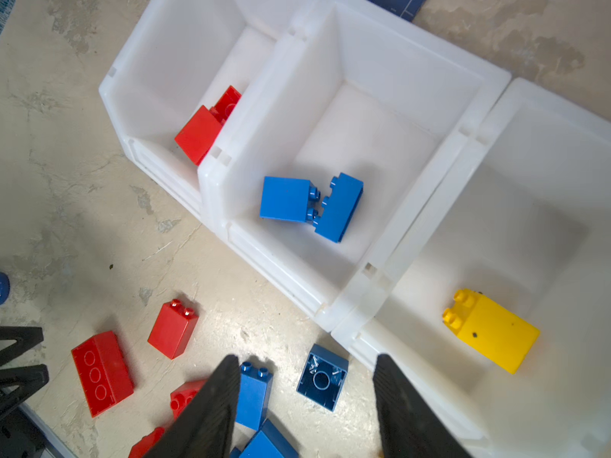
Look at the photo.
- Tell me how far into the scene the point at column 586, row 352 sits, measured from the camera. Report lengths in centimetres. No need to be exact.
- 14 centimeters
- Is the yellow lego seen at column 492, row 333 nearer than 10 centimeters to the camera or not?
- no
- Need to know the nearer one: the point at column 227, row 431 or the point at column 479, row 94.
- the point at column 227, row 431
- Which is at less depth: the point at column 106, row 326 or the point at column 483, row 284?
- the point at column 483, row 284
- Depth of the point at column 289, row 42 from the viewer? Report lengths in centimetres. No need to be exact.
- 16 centimeters
